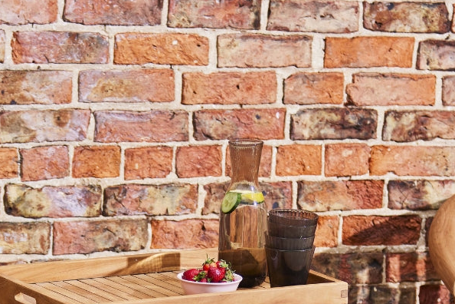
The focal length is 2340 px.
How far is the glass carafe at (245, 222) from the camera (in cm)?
494.9
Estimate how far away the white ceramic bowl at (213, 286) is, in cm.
476.6
